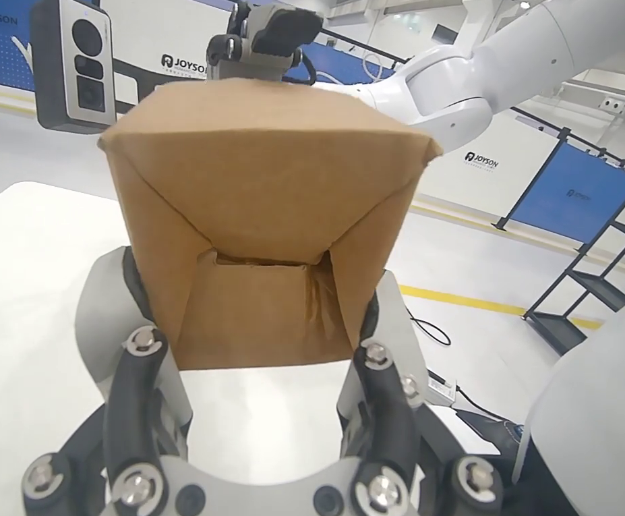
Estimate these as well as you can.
The carton seen at (261, 183) and the point at (489, 206): which is further from the camera? -> The point at (489, 206).
Distance from the carton seen at (261, 183) to the point at (72, 194)? -> 60.0 centimetres.
Tell me by how much the point at (399, 336) is farther from the camera than the point at (229, 508). -> 5.0 centimetres.
What's the depth of the point at (141, 200) in this frame? -> 7.5 centimetres.
How far away does the point at (139, 1) sit from the point where this was shot? -> 214.1 centimetres.
Along the viewing direction, how far away is the point at (72, 194)? -> 50.9 centimetres.
how far is the point at (399, 336) from the point at (139, 1) in real life -> 302.7 centimetres.
Less than 50 centimetres between the lens and the point at (45, 448)? Return a boolean. -> True
